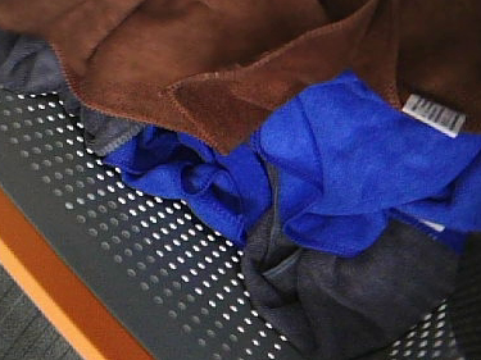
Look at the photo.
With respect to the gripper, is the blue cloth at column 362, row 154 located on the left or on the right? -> right
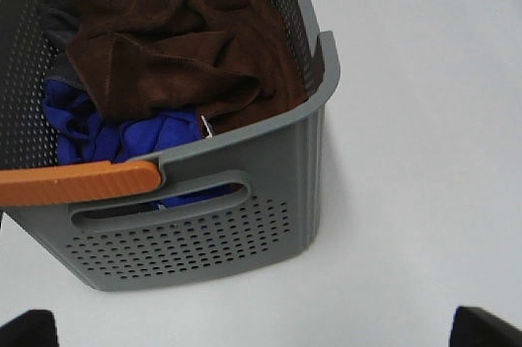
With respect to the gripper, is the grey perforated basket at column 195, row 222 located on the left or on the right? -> left
